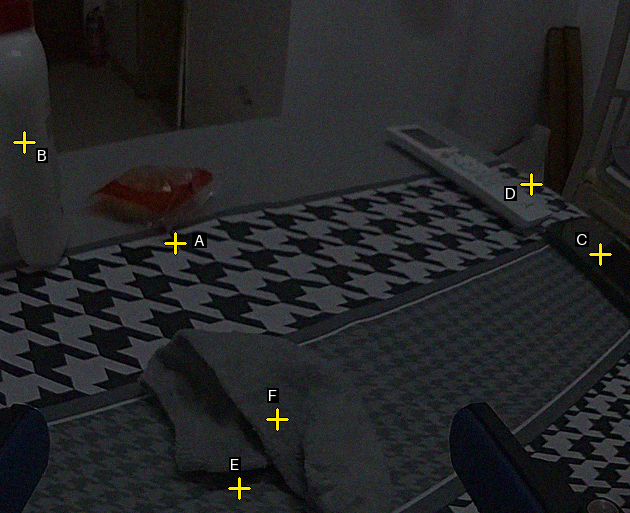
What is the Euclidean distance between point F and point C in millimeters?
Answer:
321 mm.
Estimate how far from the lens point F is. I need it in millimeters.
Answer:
192 mm.
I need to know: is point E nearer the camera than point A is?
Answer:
Yep.
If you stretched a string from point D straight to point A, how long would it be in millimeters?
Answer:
376 mm.
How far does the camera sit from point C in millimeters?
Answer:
365 mm.
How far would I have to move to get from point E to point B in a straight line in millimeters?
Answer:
209 mm.
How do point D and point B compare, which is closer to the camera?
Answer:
Point B.
